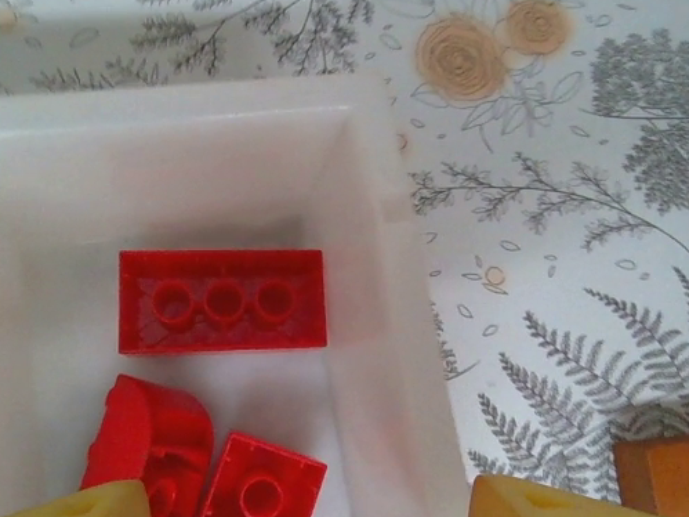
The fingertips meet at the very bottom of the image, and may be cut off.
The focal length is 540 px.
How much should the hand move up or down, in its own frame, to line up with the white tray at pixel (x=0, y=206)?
up by 35 mm

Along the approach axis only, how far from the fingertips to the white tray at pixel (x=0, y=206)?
about 68 mm

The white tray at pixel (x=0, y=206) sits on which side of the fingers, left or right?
left

